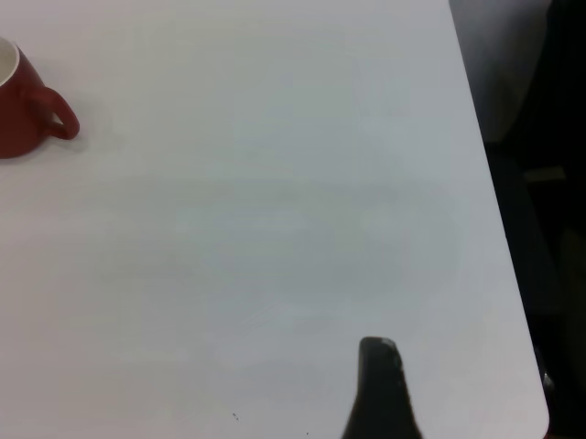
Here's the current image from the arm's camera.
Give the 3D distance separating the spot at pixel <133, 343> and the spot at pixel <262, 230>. 14.7 cm.
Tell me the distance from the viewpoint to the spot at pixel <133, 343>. 45.5 cm.
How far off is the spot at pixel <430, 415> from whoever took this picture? 43.7 cm.
